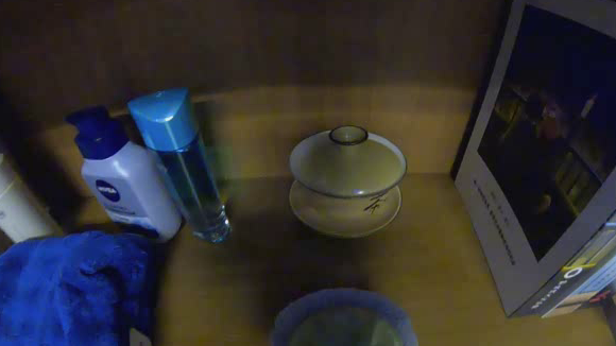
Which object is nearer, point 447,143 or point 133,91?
point 133,91

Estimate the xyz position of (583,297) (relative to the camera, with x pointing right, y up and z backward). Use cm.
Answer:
(20.1, -8.9, -17.9)

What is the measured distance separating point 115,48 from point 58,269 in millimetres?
189

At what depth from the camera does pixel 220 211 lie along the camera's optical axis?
267 millimetres

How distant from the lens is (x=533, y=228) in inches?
7.44

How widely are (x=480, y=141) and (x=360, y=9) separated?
0.158 metres

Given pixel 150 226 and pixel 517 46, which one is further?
pixel 150 226

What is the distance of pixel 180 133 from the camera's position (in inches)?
7.76

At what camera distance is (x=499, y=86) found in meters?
0.235

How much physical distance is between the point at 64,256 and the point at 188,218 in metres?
0.103

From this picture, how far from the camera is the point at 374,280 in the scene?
23.9 cm

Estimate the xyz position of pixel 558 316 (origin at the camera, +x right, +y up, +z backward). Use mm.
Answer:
(197, -116, -197)

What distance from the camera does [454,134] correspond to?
0.301 m

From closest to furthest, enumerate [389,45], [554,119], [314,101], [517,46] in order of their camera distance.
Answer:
[554,119] → [517,46] → [389,45] → [314,101]

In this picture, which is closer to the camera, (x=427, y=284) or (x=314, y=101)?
(x=427, y=284)

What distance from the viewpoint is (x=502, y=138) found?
23.4cm

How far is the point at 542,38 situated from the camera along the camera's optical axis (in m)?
0.173

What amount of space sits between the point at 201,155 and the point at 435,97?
0.191 metres

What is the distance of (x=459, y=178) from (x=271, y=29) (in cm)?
22.6

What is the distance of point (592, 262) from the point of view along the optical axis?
147 mm

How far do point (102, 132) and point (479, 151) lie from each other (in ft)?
0.944

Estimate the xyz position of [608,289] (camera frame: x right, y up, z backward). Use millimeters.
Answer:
(223, -81, -173)

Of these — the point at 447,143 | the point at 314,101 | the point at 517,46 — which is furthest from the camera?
the point at 447,143
